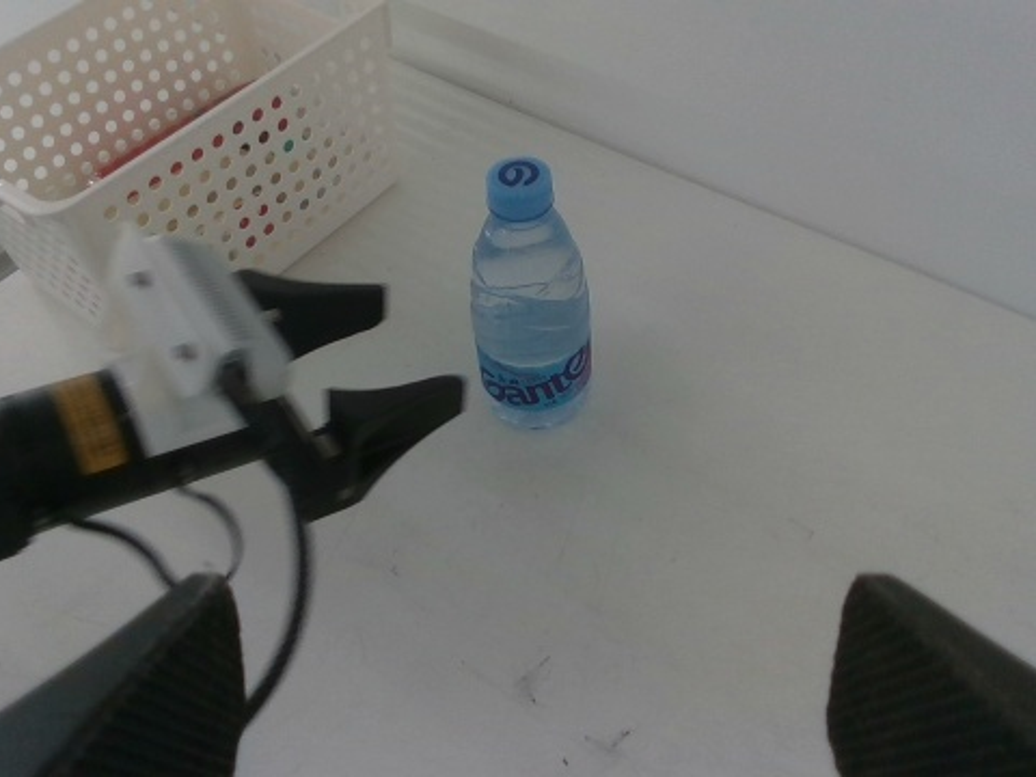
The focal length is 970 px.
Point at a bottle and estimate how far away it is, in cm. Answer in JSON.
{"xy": [534, 301], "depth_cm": 49.2}
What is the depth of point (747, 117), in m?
0.64
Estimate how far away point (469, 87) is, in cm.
79.6
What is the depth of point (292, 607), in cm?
51.0
